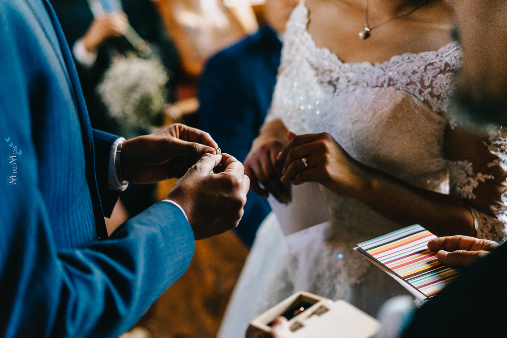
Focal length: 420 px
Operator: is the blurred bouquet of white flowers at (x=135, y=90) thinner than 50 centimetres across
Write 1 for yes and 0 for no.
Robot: 1
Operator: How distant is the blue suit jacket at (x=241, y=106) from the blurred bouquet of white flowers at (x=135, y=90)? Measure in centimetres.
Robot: Best guess: 30.3 centimetres.
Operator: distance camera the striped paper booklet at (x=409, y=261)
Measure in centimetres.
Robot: Somewhere near 56.9 centimetres.
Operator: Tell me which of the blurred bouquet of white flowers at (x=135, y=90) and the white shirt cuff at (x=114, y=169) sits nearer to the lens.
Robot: Closer: the white shirt cuff
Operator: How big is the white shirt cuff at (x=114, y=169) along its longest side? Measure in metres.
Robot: About 0.080 metres.
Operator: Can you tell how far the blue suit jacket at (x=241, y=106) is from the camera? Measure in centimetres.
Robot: I'd say 123.7 centimetres.
